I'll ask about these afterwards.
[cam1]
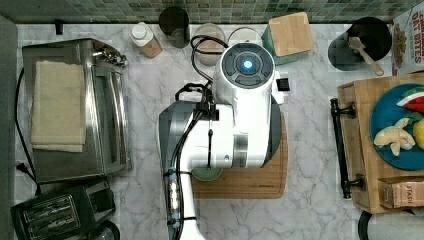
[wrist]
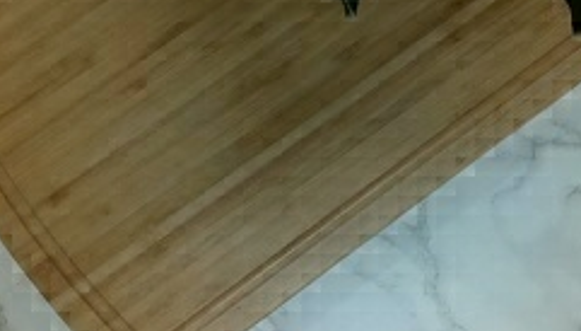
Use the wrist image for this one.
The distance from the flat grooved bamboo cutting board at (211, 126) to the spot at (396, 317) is 16 cm.
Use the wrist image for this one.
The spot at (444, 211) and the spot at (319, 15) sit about 14 cm from each other.
